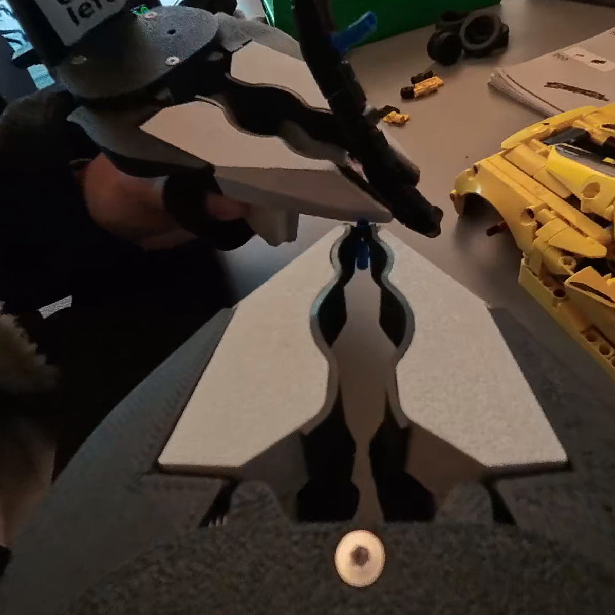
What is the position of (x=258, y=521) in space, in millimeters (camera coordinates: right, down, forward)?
(-5, 29, 61)

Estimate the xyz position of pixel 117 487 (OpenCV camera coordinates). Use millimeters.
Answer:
(-26, 26, 69)

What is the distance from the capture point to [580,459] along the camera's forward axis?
0.06 metres

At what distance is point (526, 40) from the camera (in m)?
0.38

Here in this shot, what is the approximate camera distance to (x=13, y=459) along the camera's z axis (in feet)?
0.80

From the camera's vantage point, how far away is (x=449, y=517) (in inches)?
2.23

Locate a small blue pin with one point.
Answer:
(360, 253)

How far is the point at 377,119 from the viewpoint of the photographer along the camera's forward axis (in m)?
0.13

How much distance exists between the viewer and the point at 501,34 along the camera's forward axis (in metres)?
0.37

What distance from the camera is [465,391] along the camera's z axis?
0.240 ft

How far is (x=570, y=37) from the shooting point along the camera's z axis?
0.36 metres
